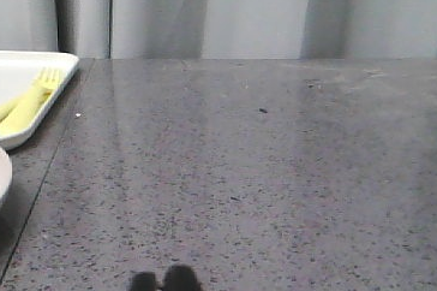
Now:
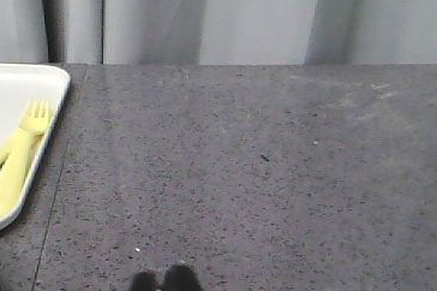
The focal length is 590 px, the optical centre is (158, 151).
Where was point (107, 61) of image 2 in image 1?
[114, 56]
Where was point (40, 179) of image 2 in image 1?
[49, 122]
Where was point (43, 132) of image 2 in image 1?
[51, 92]
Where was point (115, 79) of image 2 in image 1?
[121, 72]
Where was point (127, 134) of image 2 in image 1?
[133, 97]
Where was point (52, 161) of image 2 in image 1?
[61, 112]
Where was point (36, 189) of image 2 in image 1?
[46, 127]
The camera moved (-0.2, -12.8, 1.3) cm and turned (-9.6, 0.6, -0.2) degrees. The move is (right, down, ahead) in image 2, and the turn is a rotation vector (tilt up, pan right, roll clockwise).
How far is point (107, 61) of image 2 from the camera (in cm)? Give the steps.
Match in image 1: (114, 56)
Lens distortion: small
With the camera's turn undone = (114, 56) rotated by (9.6, -0.6, 0.2) degrees = (106, -50)
Disparity in y = -50 − 61 = -111 px
Pixels from centre = -50 − 151 = -201 px
Depth = (focal length × move down − pixels from centre × move ahead) / disparity = (590 × (-12.8) − (-201) × 1.3) / (-111) = (-7552 − (-261.3)) / (-111) = -7290.7 / (-111) = 65.7 cm
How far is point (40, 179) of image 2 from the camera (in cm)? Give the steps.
Match in image 1: (49, 122)
Lens distortion: small
With the camera's turn undone = (49, 122) rotated by (9.6, -0.6, 0.2) degrees = (40, 21)
Disparity in y = 21 − 179 = -158 px
Pixels from centre = 21 − 151 = -130 px
Depth = (focal length × move down − pixels from centre × move ahead) / disparity = (590 × (-12.8) − (-130) × 1.3) / (-158) = (-7552 − (-169)) / (-158) = -7383 / (-158) = 46.7 cm
